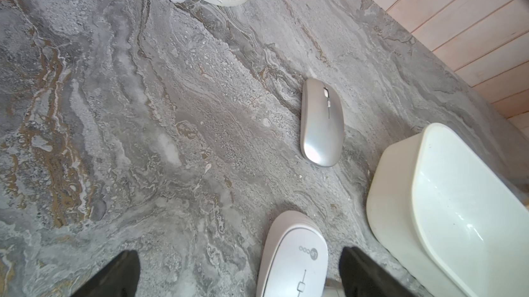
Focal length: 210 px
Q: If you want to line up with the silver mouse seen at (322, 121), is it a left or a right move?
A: Right.
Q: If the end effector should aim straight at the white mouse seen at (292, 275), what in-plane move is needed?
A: Right 4.4 cm, down 8.9 cm.
